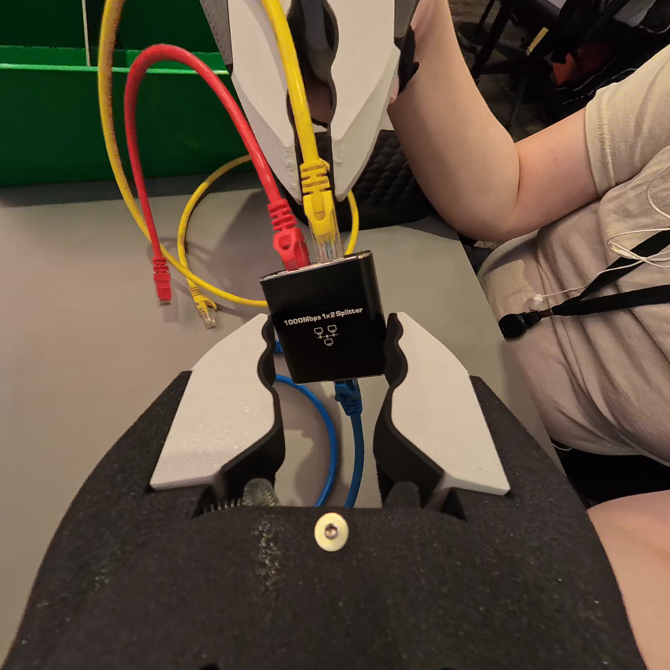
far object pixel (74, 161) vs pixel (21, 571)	pixel (74, 161)
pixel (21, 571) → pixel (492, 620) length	29.6 centimeters
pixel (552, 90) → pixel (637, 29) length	36.1 centimeters
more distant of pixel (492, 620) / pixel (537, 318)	pixel (537, 318)
